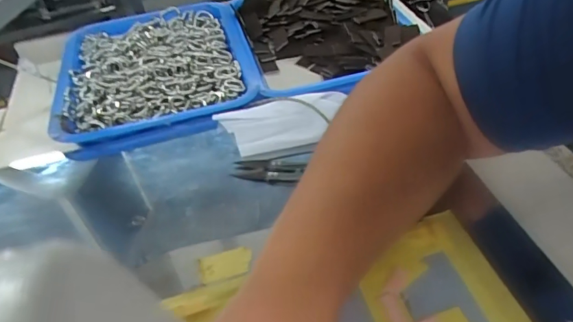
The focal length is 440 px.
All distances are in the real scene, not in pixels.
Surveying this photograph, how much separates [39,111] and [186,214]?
289 mm

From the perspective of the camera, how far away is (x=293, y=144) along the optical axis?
430 millimetres

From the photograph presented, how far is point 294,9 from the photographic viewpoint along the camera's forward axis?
619mm

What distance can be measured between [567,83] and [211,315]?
282 mm

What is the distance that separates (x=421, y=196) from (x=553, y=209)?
0.15 m

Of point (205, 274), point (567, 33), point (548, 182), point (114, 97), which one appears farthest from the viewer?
point (114, 97)

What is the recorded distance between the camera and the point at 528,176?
1.228ft

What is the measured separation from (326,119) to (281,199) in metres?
0.10

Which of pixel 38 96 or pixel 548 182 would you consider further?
pixel 38 96

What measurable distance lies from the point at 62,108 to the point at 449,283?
440mm

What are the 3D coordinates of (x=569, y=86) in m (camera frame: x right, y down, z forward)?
(0.179, -0.047, 0.267)

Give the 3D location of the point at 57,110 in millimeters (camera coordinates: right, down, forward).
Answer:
(-246, -54, 505)

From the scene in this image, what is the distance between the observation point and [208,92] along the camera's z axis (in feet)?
1.71

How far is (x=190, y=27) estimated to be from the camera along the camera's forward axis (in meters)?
0.65

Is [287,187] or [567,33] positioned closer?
[567,33]

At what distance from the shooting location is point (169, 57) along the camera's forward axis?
57.0 cm

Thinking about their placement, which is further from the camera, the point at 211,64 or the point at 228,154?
the point at 211,64

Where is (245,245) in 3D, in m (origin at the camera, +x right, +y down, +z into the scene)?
(-0.032, 0.068, 0.353)

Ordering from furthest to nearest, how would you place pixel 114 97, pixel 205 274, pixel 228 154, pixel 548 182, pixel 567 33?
1. pixel 114 97
2. pixel 228 154
3. pixel 548 182
4. pixel 205 274
5. pixel 567 33

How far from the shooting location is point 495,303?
28.3cm

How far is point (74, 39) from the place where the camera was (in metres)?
0.65

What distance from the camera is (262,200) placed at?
0.39 meters
